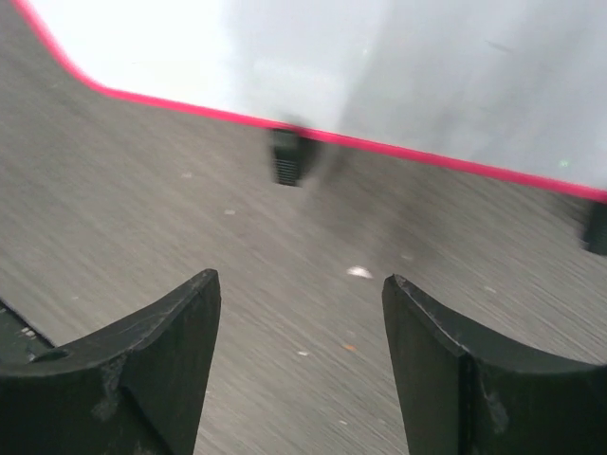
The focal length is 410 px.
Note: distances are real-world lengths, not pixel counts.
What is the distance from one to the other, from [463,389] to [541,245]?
152 millimetres

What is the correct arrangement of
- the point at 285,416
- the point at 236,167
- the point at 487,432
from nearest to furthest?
the point at 487,432 → the point at 236,167 → the point at 285,416

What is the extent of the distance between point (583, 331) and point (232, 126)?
0.693 ft

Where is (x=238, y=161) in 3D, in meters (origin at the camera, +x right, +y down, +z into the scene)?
(-0.037, -0.037, 0.235)

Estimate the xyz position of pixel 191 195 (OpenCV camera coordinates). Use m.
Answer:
(-0.067, -0.019, 0.248)

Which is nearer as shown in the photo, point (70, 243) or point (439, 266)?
point (439, 266)

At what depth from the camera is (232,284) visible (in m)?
0.251

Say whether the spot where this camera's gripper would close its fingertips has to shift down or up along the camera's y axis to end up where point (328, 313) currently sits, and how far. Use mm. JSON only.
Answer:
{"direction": "down", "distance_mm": 30}

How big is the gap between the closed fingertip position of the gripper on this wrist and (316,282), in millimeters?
87

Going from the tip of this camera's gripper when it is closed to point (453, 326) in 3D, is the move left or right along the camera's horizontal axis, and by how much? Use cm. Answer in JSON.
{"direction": "right", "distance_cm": 3.6}

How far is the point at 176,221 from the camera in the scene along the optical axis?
0.834 feet

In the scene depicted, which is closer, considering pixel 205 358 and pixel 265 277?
pixel 205 358

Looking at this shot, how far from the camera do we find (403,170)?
20.9cm

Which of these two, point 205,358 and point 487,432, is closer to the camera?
point 487,432

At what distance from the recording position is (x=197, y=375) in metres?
0.122

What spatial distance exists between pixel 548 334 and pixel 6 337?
0.374 meters

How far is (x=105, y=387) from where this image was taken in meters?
0.067

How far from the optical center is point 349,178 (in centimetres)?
21.8

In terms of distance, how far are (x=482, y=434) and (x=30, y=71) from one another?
31.5 centimetres

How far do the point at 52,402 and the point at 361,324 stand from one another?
0.194 metres

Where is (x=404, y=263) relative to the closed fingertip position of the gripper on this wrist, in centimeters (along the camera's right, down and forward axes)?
(5.5, 0.0, 6.9)

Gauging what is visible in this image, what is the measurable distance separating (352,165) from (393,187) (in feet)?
0.079

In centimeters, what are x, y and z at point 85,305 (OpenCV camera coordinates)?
(-15.3, 5.5, 28.9)

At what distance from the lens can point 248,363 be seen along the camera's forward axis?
0.259 meters

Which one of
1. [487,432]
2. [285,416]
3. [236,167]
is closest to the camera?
[487,432]

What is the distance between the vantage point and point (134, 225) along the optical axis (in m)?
0.264

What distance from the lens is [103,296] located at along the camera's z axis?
283mm
